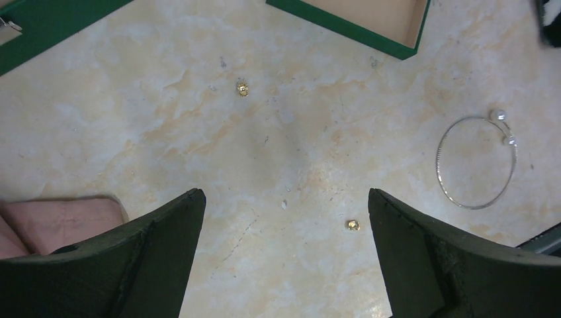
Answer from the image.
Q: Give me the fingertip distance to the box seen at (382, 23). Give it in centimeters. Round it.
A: Around 24 cm to the box seen at (382, 23).
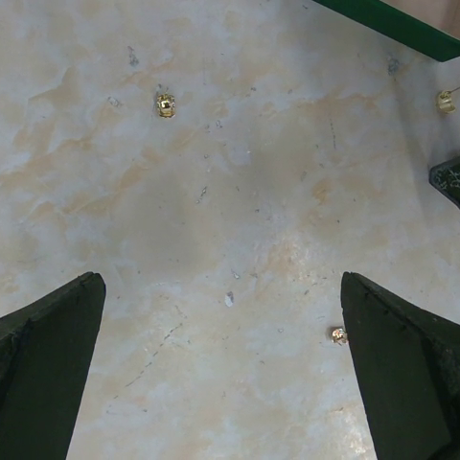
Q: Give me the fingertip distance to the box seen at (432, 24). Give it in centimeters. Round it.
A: Around 22 cm to the box seen at (432, 24).
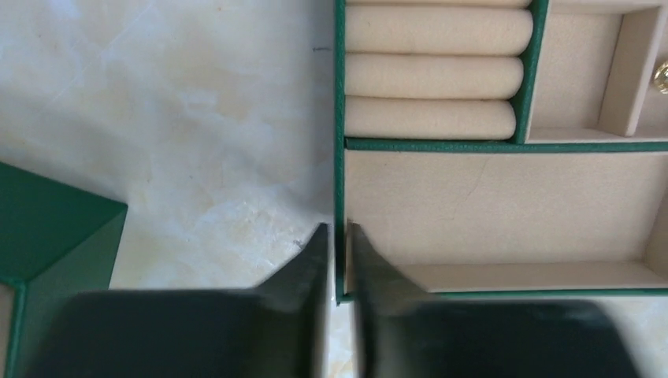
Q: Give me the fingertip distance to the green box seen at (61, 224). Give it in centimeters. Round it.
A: Around 11 cm to the green box seen at (61, 224).
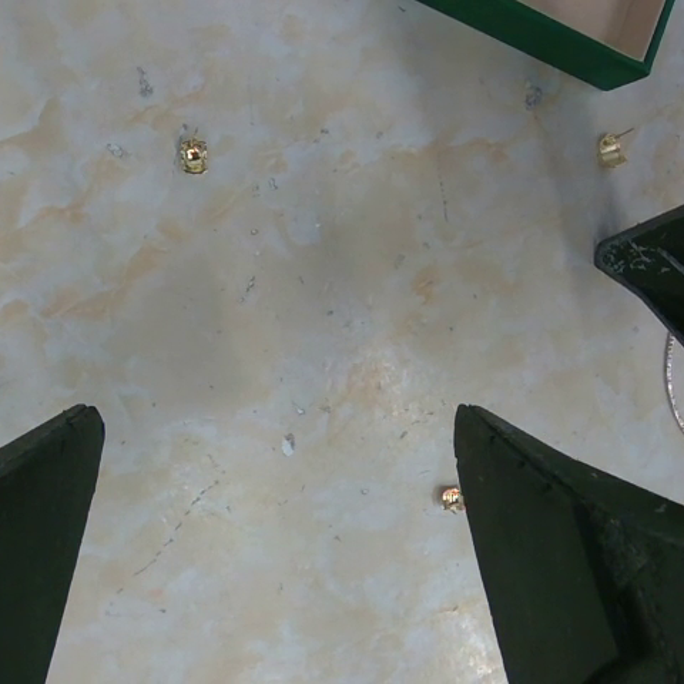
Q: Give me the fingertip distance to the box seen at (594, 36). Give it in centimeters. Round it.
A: Around 22 cm to the box seen at (594, 36).
